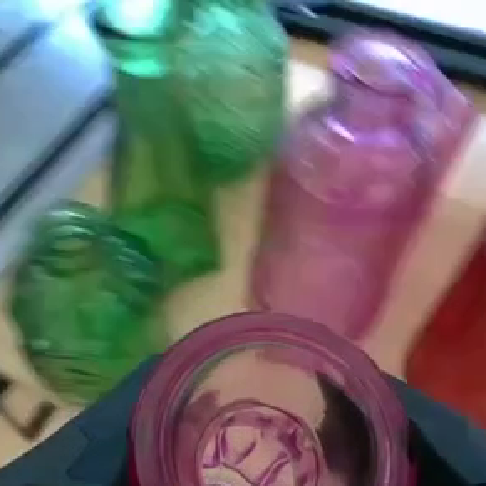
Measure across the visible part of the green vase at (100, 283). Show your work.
Real size ~ 6.0 cm
Edges: (22, 343), (146, 249)
Size in the image = sqrt((146 - 22)**2 + (343 - 249)**2) = 156 px
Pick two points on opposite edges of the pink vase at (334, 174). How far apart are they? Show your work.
Real size ~ 5.5 cm
Edges: (282, 148), (421, 218)
Size in the image = sqrt((421 - 282)**2 + (218 - 148)**2) = 156 px
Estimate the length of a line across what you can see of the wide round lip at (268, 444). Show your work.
Real size ~ 3.6 cm
Edges: (133, 444), (404, 444)
Size in the image = 404 - 133 = 271 px
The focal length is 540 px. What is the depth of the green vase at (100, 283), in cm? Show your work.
Distance = focal length * real size / size in the image = 540 * 6.0 / 156 = 20.8 cm
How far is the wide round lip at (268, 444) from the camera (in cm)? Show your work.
Distance = focal length * real size / size in the image = 540 * 3.6 / 271 = 7.2 cm
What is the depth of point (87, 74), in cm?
195.8
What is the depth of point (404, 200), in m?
0.182
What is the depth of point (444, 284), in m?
0.262
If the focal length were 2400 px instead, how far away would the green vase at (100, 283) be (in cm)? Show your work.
Distance = focal length * real size / size in the image = 2400 * 6.0 / 156 = 92.3 cm
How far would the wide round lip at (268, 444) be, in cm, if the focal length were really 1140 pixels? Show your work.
Distance = focal length * real size / size in the image = 1140 * 3.6 / 271 = 15.1 cm
